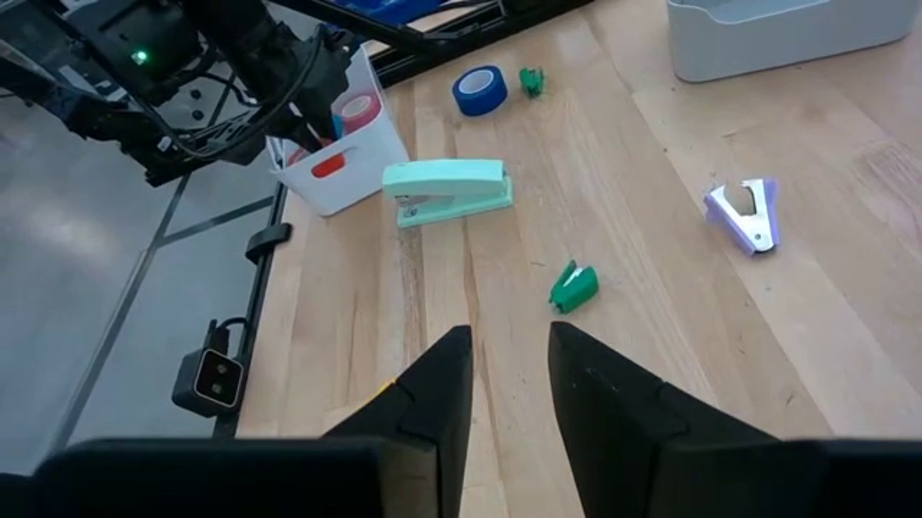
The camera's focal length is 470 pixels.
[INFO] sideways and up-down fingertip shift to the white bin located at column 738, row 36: Right: 223 mm, up: 97 mm.
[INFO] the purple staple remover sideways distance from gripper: Right: 190 mm.
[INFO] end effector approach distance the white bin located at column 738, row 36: 340 mm.
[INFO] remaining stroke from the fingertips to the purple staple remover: 212 mm.
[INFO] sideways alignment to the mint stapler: Left: 30 mm.
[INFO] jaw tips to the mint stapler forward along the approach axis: 326 mm.
